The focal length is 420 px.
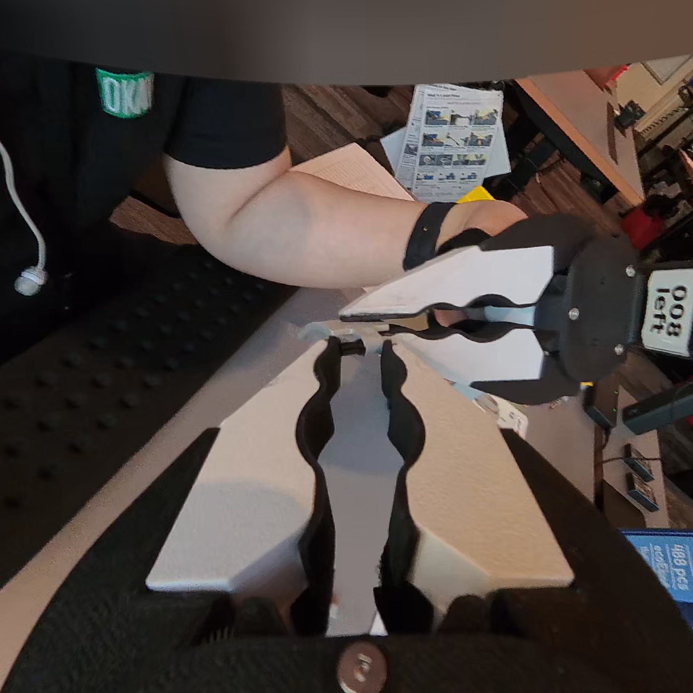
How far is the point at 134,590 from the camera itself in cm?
6.2

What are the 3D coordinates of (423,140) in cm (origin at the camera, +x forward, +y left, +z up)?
(155.0, -28.8, 73.4)

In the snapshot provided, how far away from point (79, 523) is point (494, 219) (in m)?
0.33

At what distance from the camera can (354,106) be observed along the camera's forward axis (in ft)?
8.16

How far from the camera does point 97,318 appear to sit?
13.10 inches

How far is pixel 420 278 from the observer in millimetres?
171

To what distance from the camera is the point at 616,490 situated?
0.59 meters

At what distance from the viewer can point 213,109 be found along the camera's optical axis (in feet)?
1.06

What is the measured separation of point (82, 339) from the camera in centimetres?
31.8

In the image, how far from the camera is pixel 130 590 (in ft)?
0.20

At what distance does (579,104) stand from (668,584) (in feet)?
6.38

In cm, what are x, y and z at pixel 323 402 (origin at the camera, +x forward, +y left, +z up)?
(10.4, 0.5, -1.5)

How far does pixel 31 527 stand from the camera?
246 millimetres

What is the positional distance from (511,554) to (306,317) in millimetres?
416

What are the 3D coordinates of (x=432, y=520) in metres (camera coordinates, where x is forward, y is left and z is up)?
(0.070, -0.015, -0.031)
